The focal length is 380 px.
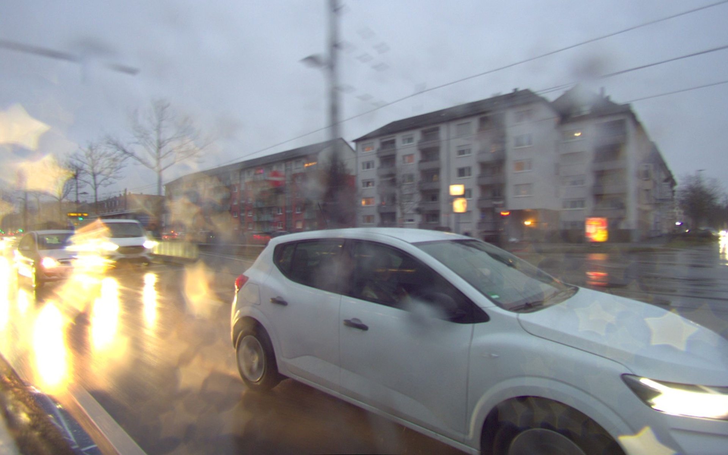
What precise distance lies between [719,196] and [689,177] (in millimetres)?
3770

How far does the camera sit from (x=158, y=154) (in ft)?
68.9

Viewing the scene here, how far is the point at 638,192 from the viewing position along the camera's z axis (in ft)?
155

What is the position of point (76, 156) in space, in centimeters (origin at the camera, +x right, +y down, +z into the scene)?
(-2195, -530, 2943)

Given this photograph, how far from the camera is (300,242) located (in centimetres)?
342

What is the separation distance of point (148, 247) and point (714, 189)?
58814mm

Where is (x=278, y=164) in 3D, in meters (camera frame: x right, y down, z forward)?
(-14.93, -11.27, 71.11)

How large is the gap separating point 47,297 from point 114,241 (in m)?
4.48

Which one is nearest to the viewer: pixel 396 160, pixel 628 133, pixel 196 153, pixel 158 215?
pixel 196 153

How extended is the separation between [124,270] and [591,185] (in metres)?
46.1

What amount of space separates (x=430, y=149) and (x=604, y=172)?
2007 centimetres

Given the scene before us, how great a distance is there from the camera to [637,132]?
47869 mm

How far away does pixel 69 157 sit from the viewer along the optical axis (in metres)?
28.9

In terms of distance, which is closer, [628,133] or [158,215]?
[158,215]

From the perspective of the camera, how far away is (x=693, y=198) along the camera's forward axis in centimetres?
4685

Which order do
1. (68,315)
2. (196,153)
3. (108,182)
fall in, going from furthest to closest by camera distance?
(108,182) → (196,153) → (68,315)

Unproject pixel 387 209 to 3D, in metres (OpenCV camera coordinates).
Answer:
(4.16, -2.31, 53.30)

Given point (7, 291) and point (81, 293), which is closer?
point (7, 291)

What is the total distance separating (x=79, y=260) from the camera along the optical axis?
11.9 m

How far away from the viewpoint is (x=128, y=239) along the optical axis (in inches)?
620

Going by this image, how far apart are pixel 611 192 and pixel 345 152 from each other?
41.5 m

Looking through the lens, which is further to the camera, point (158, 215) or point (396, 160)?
point (396, 160)

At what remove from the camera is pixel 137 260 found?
614 inches
